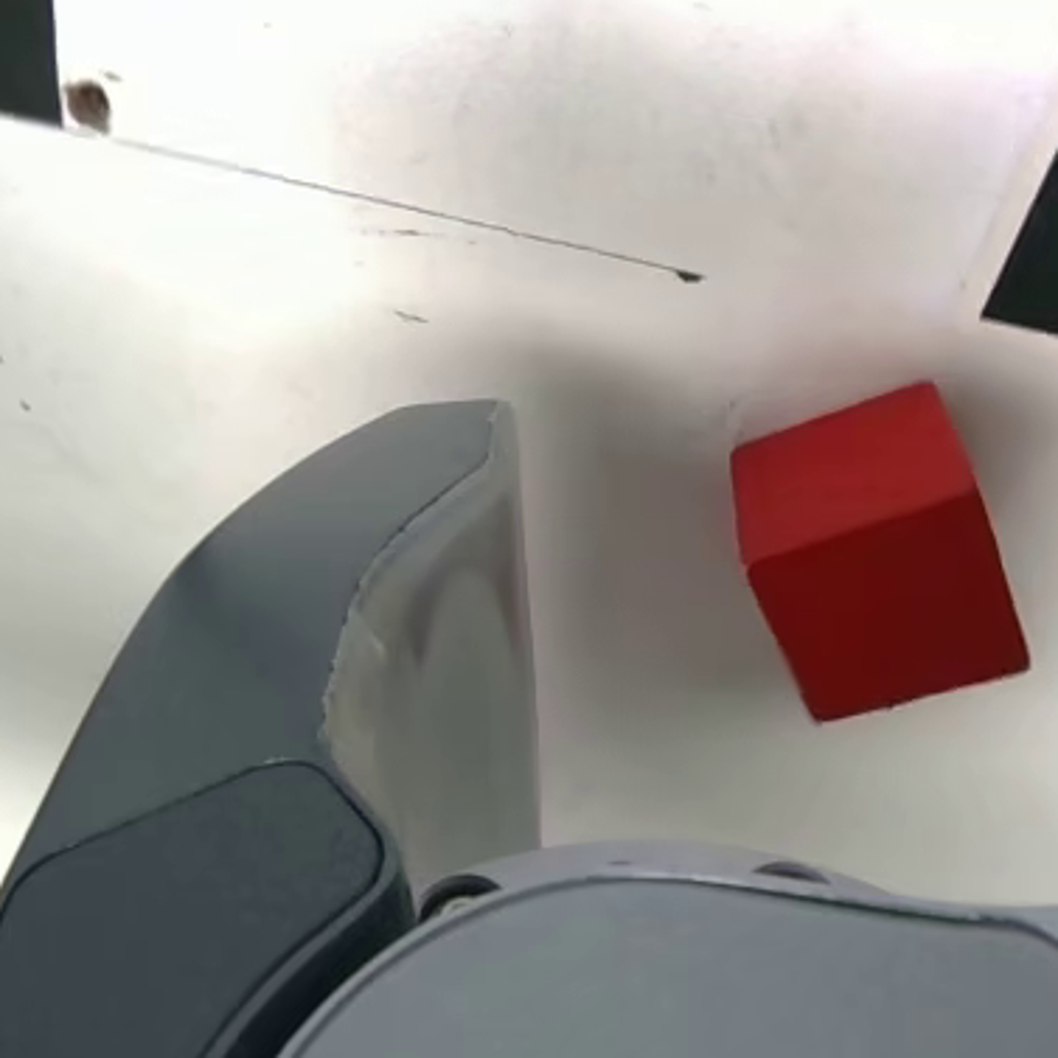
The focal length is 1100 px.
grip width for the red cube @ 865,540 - 1.5 inches.
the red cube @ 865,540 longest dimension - 2.1 inches.
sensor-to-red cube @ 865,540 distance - 7.1 inches.
